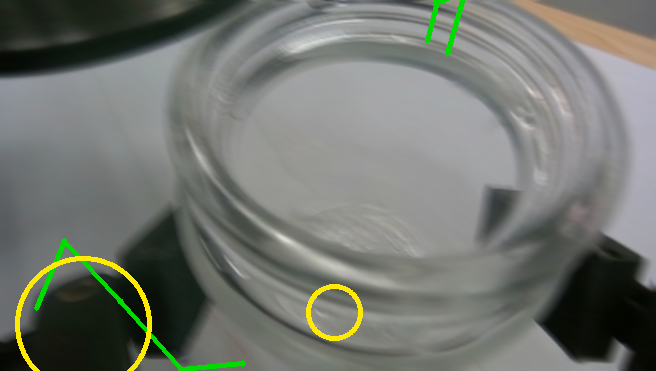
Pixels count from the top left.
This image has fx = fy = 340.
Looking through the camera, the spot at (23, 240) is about 22 centimeters away.
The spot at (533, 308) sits 7 centimeters from the camera.
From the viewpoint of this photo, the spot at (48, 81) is 34 centimeters away.
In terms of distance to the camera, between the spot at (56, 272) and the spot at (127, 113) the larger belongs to the spot at (127, 113).
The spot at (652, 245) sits 19 centimeters from the camera.
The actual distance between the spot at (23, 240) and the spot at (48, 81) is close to 20 centimeters.
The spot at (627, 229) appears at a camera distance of 20 centimeters.
